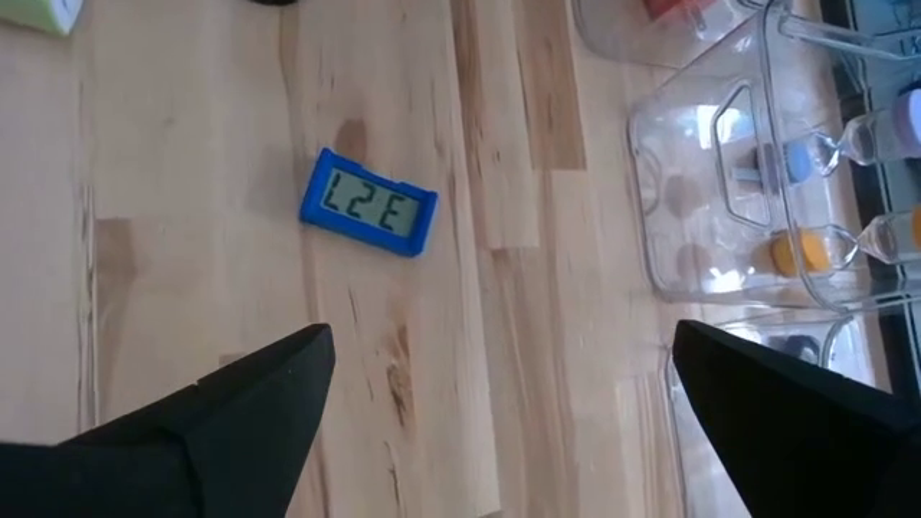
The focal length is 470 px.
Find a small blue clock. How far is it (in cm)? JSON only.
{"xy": [363, 206], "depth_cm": 23.1}
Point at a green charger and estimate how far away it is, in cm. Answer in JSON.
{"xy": [59, 20], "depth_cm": 18.6}
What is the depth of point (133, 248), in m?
0.199
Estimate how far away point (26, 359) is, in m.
0.180
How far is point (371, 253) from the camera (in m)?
0.242
